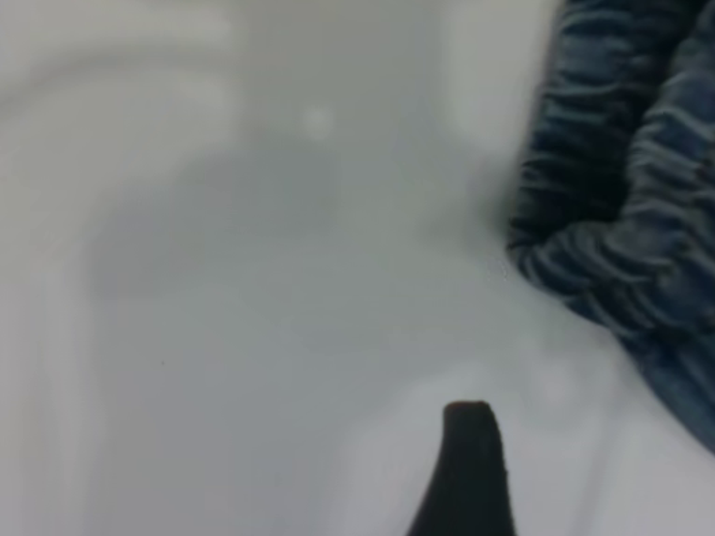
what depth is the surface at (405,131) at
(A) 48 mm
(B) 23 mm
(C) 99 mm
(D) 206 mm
(D)

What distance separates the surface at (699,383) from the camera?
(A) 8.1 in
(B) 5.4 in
(A)

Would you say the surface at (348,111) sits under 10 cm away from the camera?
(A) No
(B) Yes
(A)

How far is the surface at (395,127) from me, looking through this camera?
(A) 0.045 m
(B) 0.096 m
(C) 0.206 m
(C)

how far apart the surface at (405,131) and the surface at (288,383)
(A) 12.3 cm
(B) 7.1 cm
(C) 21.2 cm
(B)

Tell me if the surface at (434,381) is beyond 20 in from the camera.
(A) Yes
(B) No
(B)

